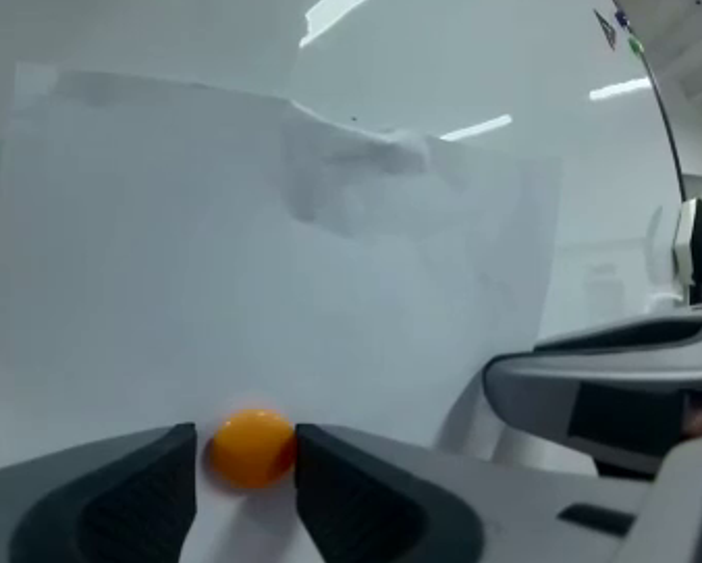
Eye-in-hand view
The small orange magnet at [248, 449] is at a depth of nine centimetres.
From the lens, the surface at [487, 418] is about fourteen centimetres away.
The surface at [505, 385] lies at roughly thirteen centimetres from the camera.
